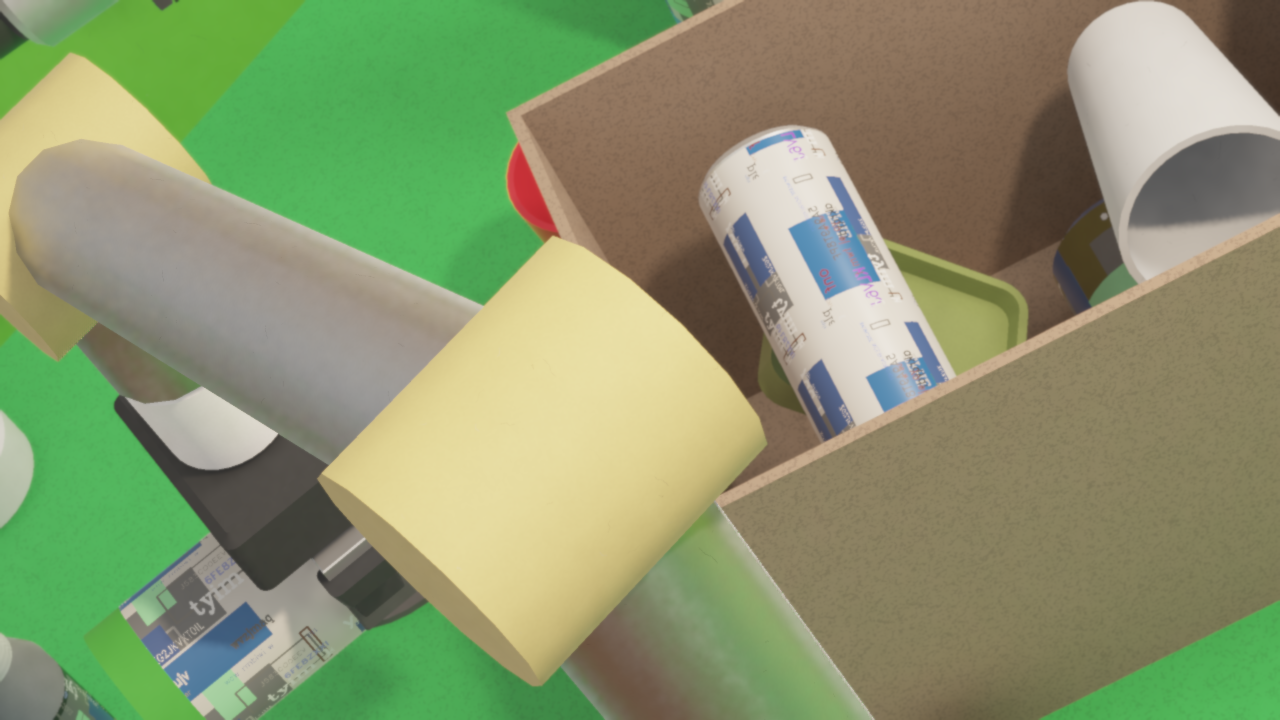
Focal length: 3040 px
Question: Tell me the distance between the camera and the spot at (1235, 20). (Unit: centimetres) No need to be exact.
Answer: 120 cm

Question: Tell me the distance between the camera and the cup at pixel (1158, 111). (Unit: centimetres) No need to be exact.
Answer: 105 cm

Question: Tell me the distance between the camera and the can at pixel (820, 279). (Unit: centimetres) No need to be exact.
Answer: 107 cm

Question: Tell me the distance between the camera and the spot at (1075, 607). (Unit: centimetres) No need to be exact.
Answer: 110 cm

